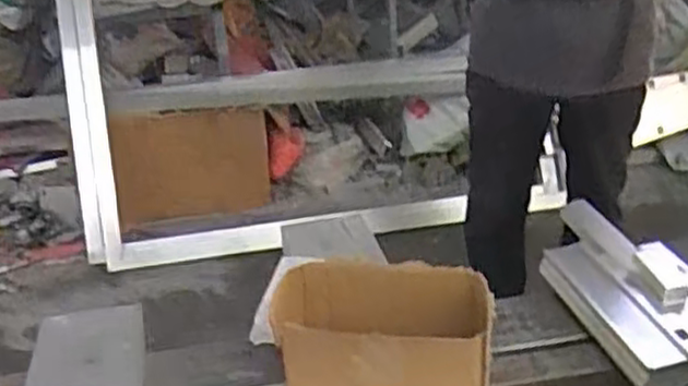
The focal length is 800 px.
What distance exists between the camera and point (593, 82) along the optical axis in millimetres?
1743

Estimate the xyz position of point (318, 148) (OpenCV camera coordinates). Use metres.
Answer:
(-0.090, -0.156, 2.832)

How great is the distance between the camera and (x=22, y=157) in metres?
2.658

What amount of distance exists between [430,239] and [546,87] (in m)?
0.682

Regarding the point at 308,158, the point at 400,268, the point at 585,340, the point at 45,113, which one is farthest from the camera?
the point at 308,158

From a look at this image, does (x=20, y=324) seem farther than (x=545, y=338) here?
Yes

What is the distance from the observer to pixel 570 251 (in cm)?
130.0

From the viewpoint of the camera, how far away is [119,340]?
1.147 m

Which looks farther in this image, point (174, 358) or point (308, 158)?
point (308, 158)

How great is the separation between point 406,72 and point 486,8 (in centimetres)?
97.1

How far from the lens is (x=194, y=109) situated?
2.568 meters

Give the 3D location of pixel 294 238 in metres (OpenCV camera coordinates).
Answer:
(-0.085, 0.078, 1.375)

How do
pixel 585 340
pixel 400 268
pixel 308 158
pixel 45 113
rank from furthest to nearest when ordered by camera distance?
1. pixel 308 158
2. pixel 45 113
3. pixel 585 340
4. pixel 400 268

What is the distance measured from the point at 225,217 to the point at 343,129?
58.5cm

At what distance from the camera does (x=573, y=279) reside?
1275 mm

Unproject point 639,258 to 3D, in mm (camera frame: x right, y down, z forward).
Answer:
(468, 105, 1277)

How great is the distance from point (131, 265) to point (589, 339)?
1612mm

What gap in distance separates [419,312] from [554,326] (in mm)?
285

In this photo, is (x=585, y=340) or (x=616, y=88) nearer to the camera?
(x=585, y=340)

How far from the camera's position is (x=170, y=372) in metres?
1.198

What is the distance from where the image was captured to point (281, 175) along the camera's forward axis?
2808mm

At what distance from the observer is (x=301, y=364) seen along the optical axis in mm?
946

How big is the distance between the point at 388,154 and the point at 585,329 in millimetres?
1741
